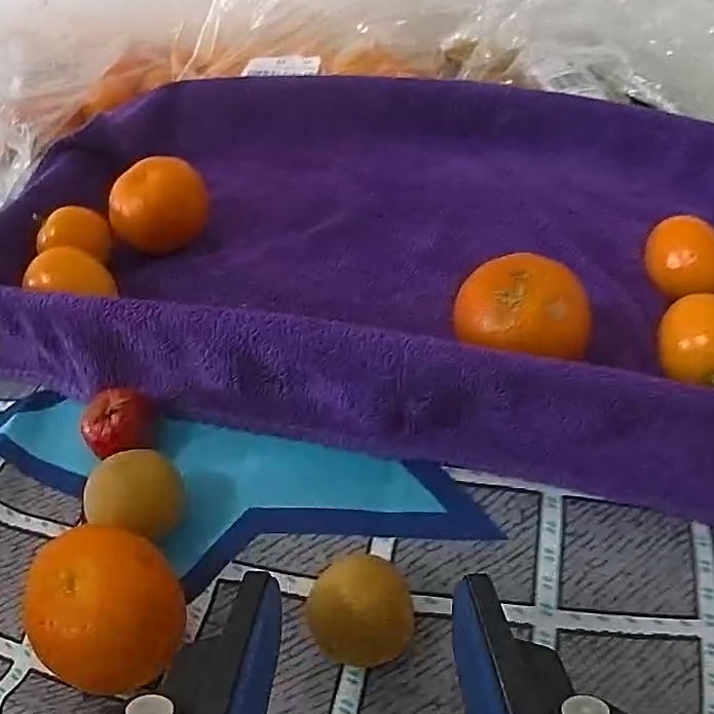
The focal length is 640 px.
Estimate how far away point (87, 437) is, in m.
0.172
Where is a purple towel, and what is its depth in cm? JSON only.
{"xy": [355, 196], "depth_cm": 26.8}
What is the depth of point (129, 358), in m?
0.180
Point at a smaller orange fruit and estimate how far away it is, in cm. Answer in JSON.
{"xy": [704, 340], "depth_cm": 16.3}
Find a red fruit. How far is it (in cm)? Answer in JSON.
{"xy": [116, 419], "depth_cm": 17.1}
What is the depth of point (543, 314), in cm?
16.8
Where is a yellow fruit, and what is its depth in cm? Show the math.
Location: (362, 618)
Edges: (334, 560), (384, 662)
Apparent span = sqrt((384 - 334)^2 + (662 - 560)^2) = 114 px
True span: about 2.5 cm
Depth = focal length * true span / apparent span = 640 * 2.5 / 114 = 14.0 cm
